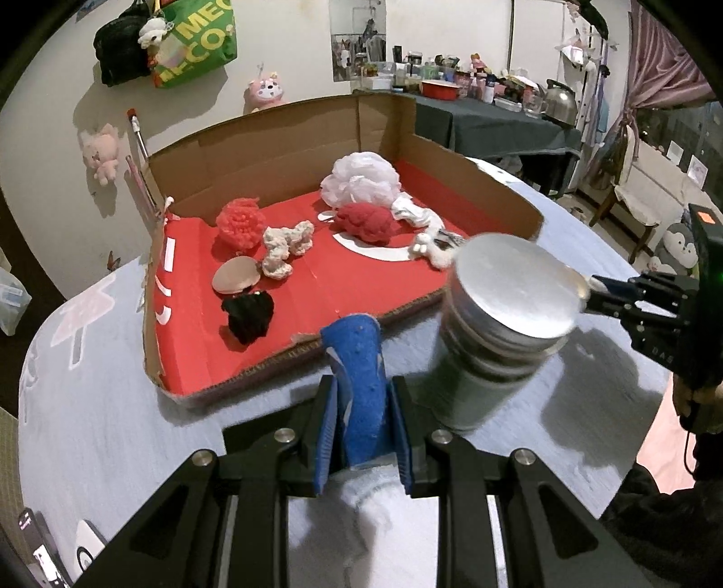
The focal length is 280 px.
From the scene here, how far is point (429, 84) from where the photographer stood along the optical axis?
2.748ft

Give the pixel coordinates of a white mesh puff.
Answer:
(362, 181)

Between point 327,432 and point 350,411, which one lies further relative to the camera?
point 350,411

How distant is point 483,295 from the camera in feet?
0.291

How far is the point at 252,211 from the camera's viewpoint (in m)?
0.262

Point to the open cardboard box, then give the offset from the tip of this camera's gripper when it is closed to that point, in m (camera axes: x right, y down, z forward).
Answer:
[280, 131], offset (-0.102, -0.263, 0.152)

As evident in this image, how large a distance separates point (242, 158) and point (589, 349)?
0.446 meters

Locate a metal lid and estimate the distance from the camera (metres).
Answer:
(506, 308), 0.085 metres

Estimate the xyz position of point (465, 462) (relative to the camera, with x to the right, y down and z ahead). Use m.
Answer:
(0.028, 0.041, 0.065)

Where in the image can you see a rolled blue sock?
(359, 362)

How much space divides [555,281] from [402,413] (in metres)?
0.080

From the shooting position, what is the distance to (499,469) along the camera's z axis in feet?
0.214

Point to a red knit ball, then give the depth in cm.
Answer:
(366, 222), 27.4 cm

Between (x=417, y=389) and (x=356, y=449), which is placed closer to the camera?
(x=356, y=449)

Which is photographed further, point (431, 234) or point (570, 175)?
point (570, 175)

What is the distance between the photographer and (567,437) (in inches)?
6.26

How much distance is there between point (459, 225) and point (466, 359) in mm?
248

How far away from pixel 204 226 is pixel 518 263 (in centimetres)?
35.7

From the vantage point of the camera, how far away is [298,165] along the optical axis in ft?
1.078

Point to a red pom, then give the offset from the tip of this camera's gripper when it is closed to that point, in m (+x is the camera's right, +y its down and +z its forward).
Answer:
(240, 222), offset (-0.129, -0.132, 0.131)

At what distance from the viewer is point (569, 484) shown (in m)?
0.135

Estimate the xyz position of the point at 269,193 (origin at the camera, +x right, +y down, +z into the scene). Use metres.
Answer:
(-0.128, -0.164, 0.339)

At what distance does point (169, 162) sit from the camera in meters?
0.234
